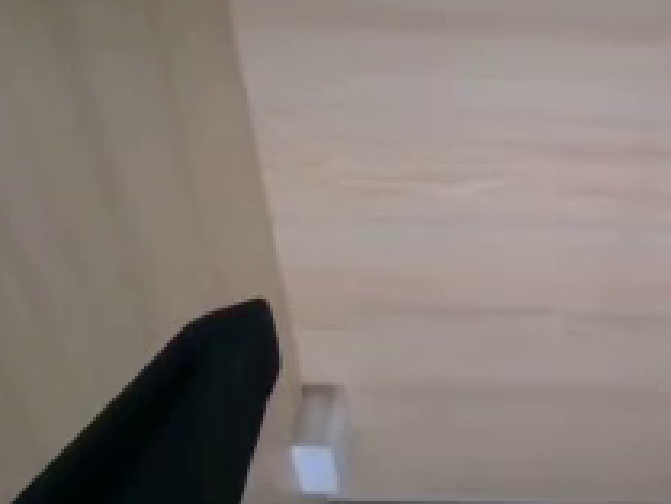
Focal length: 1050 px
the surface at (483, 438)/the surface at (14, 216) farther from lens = the surface at (483, 438)
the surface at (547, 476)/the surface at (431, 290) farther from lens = the surface at (547, 476)
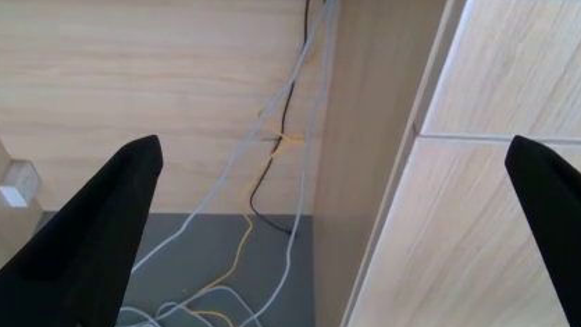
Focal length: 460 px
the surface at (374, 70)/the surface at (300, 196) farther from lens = the surface at (300, 196)
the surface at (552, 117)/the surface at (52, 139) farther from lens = the surface at (52, 139)
